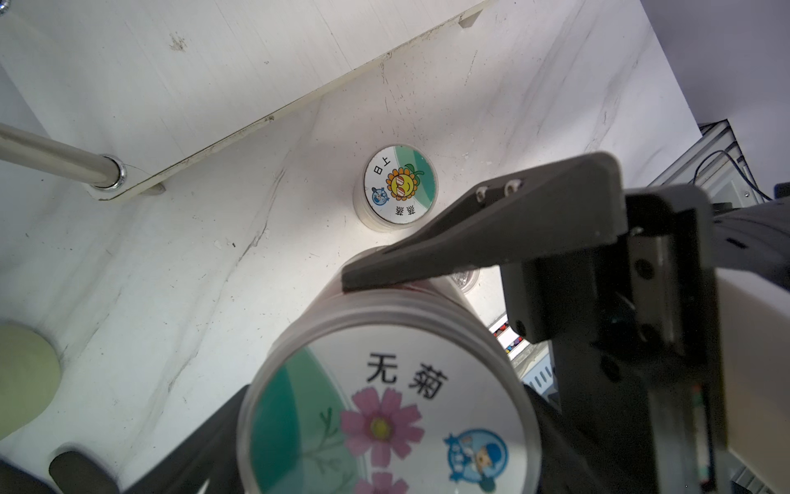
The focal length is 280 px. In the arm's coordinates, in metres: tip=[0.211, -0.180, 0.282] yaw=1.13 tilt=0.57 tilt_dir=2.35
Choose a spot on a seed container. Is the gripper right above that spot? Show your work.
Seed container: at (384, 406)
Where the gripper would land: (388, 400)
Gap right in the picture ≈ -0.006 m
Gap up in the picture ≈ 0.011 m (as if seen from straight overhead; perspective puts the point's pixel below the landing spot)
Picture right, in the arm's axes = (cos(yaw), sin(yaw)) = (cos(1.13), sin(1.13)) = (0.427, 0.904)
Picture up, in the arm's axes = (-sin(yaw), cos(yaw)) = (-0.904, 0.427)
Move = gap right × picture right + gap up × picture up = -0.006 × (0.427, 0.904) + 0.011 × (-0.904, 0.427) = (-0.013, -0.001) m
Goal = tip + move = (0.211, -0.180) + (-0.013, -0.001) = (0.198, -0.181) m
Distance to move = √((-0.013)² + (-0.001)²) = 0.013 m
Lined up (within 0.02 m)? 0.013 < 0.02, so yes
